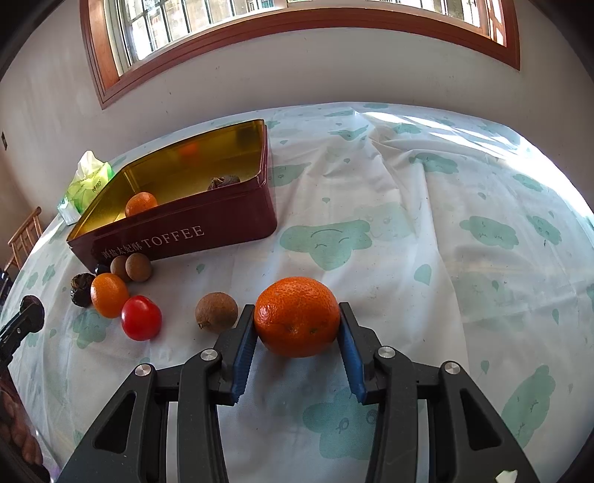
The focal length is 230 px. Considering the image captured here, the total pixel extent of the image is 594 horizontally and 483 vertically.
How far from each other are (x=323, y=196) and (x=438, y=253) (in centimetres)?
11.8

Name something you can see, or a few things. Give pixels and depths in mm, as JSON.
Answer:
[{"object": "orange mandarin", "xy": [297, 316], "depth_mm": 96}]

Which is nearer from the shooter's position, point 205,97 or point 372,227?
point 372,227

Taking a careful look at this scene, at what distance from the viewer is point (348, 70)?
0.466 m

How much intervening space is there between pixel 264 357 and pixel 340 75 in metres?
0.673

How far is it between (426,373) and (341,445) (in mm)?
55

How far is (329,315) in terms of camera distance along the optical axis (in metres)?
0.098

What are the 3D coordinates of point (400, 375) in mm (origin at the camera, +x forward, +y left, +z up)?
(63, -35, -41)

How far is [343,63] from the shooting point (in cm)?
45.1

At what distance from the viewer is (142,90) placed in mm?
516

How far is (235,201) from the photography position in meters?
0.152

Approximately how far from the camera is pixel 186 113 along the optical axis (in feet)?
1.969

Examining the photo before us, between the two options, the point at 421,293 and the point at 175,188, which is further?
the point at 175,188

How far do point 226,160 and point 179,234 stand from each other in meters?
0.175

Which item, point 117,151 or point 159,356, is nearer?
point 159,356

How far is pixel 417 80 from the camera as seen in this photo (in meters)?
0.437

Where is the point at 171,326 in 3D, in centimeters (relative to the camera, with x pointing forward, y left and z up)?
(13.4, 8.4, -5.0)

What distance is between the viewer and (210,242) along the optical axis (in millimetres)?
175
